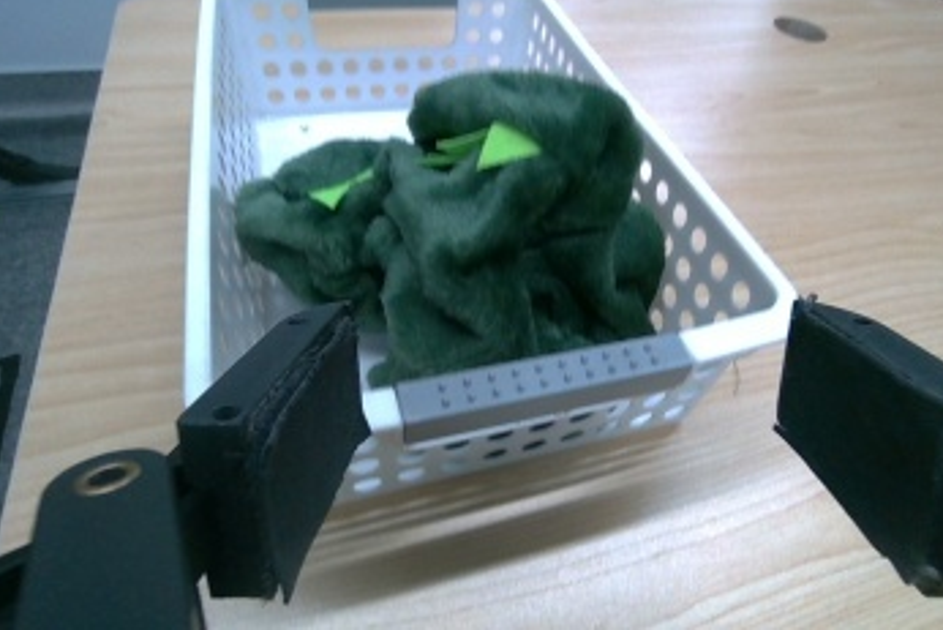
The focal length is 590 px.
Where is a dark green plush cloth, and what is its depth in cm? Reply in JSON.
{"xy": [500, 260], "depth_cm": 17.5}
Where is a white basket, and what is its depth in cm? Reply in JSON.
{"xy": [475, 418], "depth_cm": 14.7}
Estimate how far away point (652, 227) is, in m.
0.22
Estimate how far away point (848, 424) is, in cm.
8.3
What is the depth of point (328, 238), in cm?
20.3
